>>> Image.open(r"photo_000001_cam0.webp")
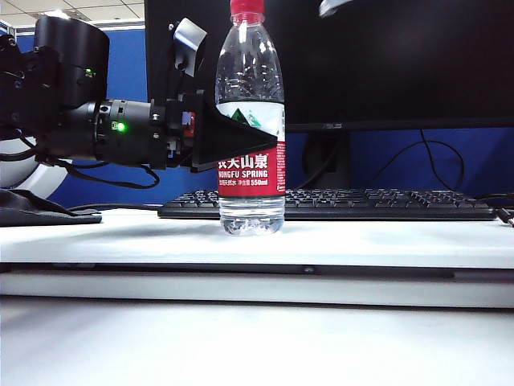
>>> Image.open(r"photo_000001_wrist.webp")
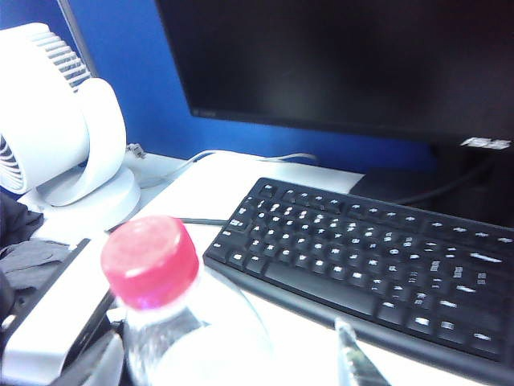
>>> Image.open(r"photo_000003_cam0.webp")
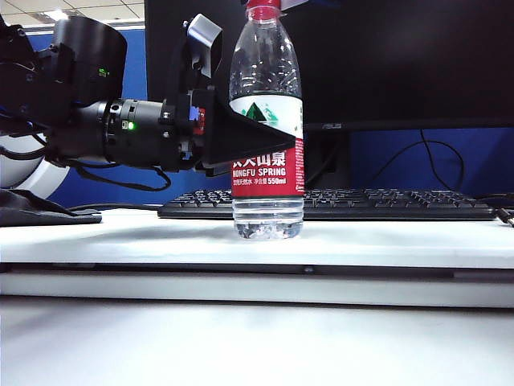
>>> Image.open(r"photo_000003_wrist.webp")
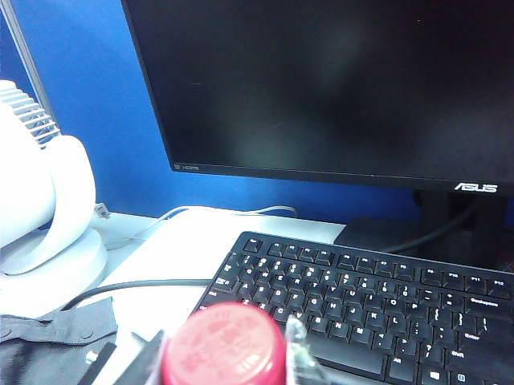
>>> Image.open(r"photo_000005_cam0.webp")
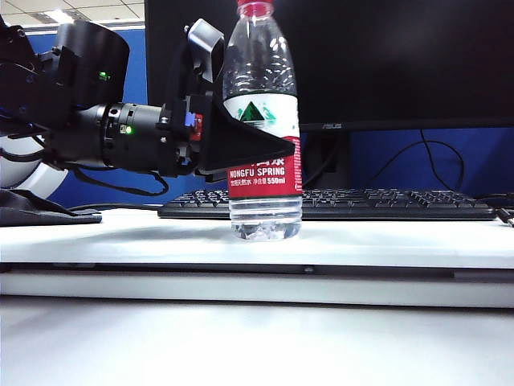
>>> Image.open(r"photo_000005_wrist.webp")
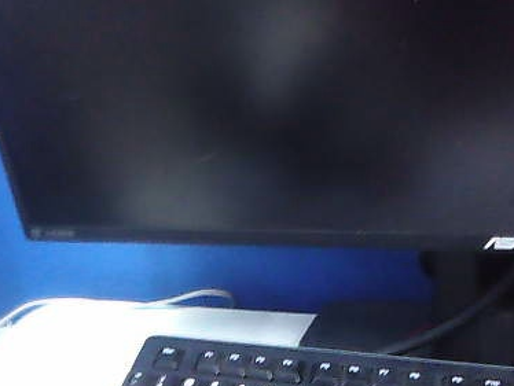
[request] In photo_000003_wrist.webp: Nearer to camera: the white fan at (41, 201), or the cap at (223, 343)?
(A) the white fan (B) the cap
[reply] B
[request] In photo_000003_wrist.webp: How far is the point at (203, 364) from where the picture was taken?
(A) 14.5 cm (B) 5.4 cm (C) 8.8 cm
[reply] C
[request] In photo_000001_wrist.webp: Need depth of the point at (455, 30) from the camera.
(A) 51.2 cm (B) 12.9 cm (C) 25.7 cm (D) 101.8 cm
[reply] C
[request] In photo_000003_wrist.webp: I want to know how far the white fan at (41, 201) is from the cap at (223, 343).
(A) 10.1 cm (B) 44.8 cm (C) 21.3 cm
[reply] B
